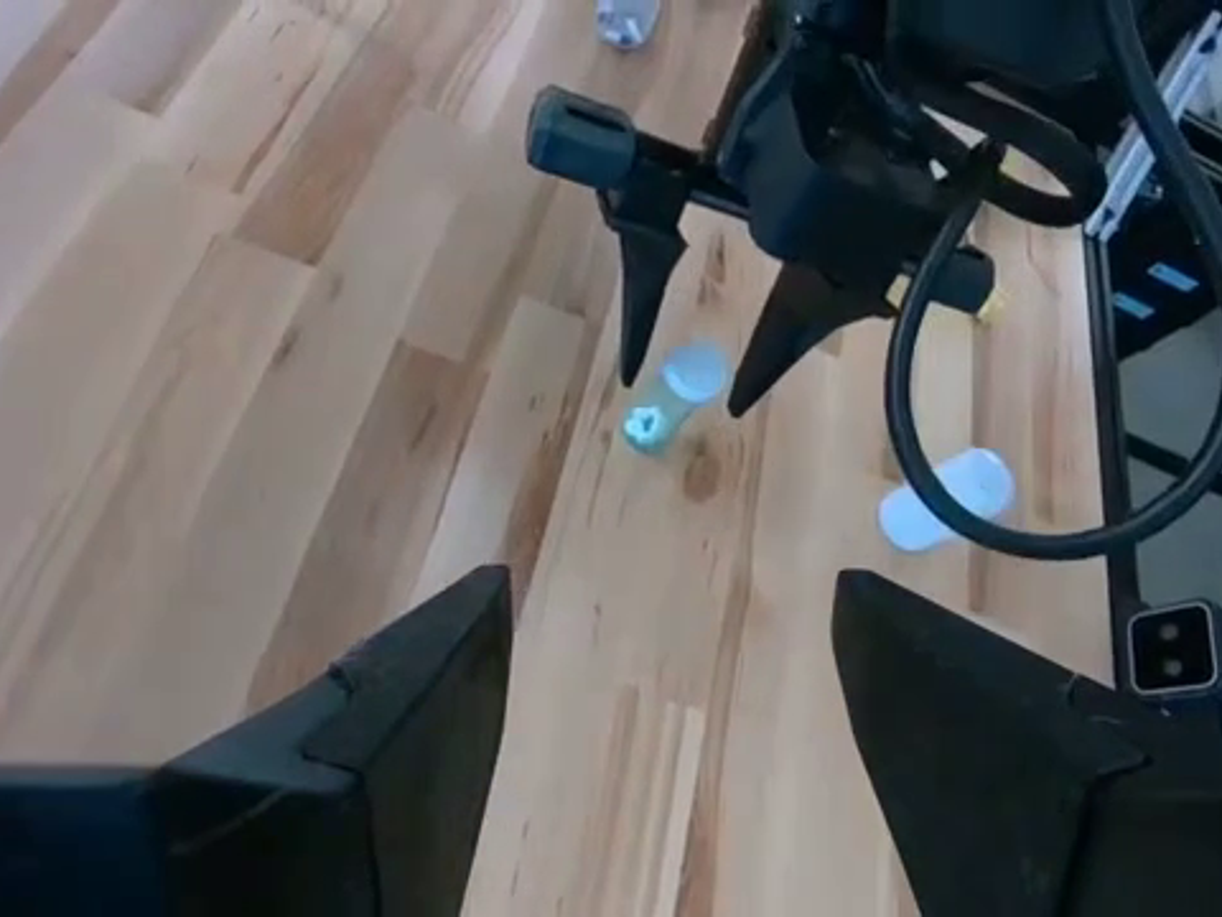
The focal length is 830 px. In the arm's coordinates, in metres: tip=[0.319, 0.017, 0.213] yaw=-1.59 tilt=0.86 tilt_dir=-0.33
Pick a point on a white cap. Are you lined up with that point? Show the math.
White cap: pixel (696, 373)
Spot straight below the gripper: (436, 777)
Error right in the picture ≈ 0.083 m
Error up in the picture ≈ 0.155 m
Picture right, in the arm's axes = (cos(yaw), sin(yaw)) = (cos(-1.59), sin(-1.59)) = (-0.019, -1.000)
Picture up, in the arm's axes = (-sin(yaw), cos(yaw)) = (1.000, -0.019)
Move = error right * picture right + error up * picture up = 0.083 * (-0.019, -1.000) + 0.155 * (1.000, -0.019) = (0.153, -0.086) m
New position = tip + move = (0.319, 0.017) + (0.153, -0.086) = (0.472, -0.069) m
Distance to move = sqrt(0.153^2 + (-0.086)^2) = 0.176 m
Lined up (within 0.02 m)? 0.176 >= 0.02, so no
